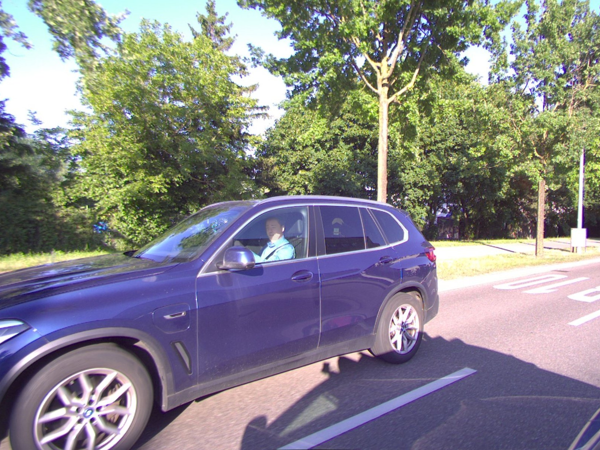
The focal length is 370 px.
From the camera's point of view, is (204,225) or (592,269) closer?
(204,225)

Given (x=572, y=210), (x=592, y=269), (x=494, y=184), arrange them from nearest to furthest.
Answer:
(x=592, y=269)
(x=494, y=184)
(x=572, y=210)

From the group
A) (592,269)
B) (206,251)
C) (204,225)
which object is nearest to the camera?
(206,251)

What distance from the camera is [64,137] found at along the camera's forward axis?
18230 millimetres

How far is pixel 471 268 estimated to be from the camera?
10.3 m

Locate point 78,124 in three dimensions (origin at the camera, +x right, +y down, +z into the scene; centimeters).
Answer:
(-1022, -448, 1760)

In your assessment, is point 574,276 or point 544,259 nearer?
point 574,276

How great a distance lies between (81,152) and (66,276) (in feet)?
51.5

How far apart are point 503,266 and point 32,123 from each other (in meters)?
20.6

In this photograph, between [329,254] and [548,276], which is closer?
[329,254]

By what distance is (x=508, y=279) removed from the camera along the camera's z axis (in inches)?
383

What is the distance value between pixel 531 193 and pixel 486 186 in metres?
14.9

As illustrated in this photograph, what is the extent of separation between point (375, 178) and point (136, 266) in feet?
67.9

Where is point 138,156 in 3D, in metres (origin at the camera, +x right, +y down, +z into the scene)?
(-6.31, -2.60, 14.84)

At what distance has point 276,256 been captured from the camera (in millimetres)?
3527

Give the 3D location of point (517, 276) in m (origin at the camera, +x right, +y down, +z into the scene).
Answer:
(6.10, 1.39, 10.22)

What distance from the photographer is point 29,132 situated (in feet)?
58.6

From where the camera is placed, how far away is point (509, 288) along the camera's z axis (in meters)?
8.31

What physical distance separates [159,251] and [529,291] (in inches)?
308

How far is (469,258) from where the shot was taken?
13.3 metres

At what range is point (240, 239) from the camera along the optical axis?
322cm

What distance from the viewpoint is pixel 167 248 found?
3.89 meters

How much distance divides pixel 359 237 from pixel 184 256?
1866 mm
